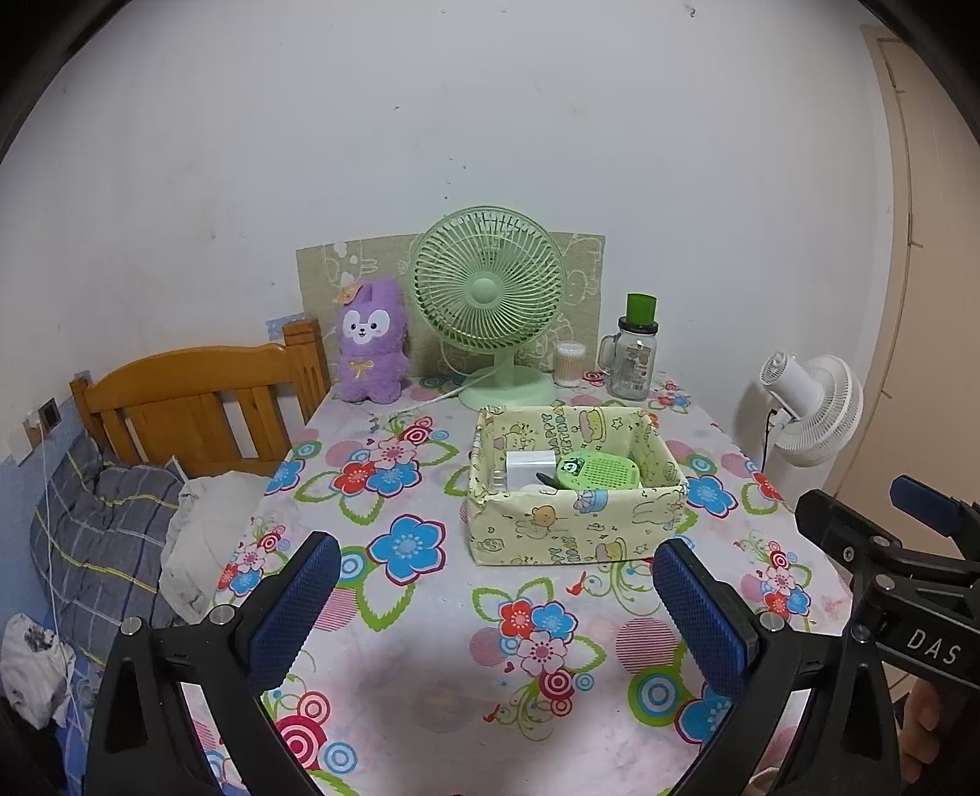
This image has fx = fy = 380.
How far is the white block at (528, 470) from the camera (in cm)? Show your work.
True size ≈ 5.6 cm
Opposite edges: (505, 471), (555, 469)
Apparent size = √((555 − 505)² + (471 − 469)²) = 50 px
Depth = focal length × true size ÷ apparent size = 380 × 5.6 ÷ 50 = 42.6 cm
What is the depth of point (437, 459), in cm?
51.8
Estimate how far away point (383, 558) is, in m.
0.367
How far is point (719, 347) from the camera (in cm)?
78.1
